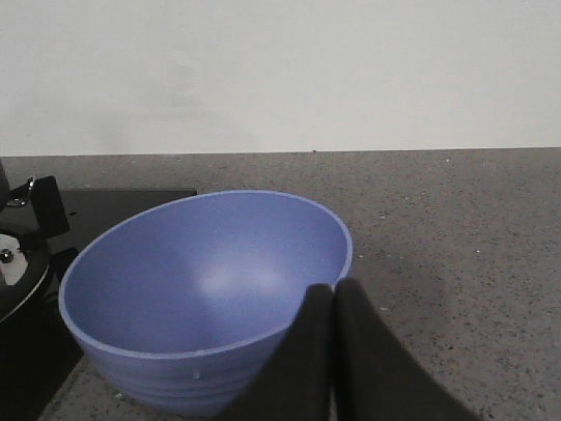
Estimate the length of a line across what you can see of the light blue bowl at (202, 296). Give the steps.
Real span ≈ 14.5 cm
Edge pixels: (109, 379), (278, 191)
Span in pixels = √((278 - 109)² + (379 - 191)²) = 253 px
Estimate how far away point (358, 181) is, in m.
0.502
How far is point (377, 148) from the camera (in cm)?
58.6
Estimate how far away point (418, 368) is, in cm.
7.8
